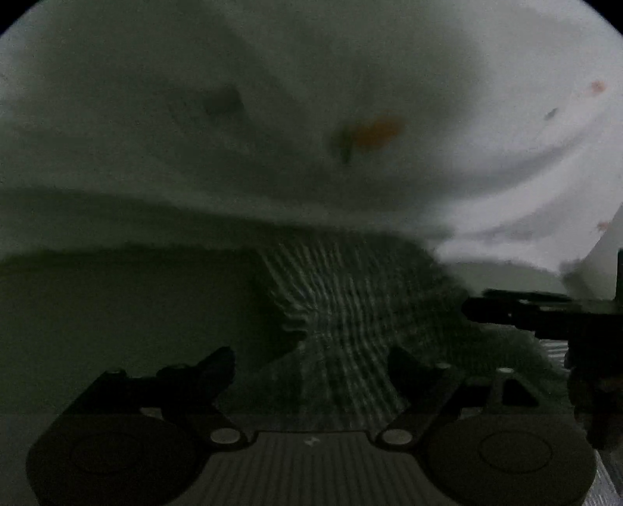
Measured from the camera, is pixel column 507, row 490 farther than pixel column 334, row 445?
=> no
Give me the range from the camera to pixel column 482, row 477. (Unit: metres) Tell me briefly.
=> 0.040 meters or so.
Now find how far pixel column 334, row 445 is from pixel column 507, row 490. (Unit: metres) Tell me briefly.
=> The distance is about 0.039 meters.
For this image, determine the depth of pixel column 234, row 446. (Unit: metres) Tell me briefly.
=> The depth is 0.056 meters.
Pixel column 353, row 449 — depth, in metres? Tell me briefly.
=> The depth is 0.054 meters.
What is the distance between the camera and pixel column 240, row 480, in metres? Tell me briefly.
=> About 0.046 meters from the camera.
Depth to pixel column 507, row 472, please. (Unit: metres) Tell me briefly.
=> About 0.039 meters from the camera.
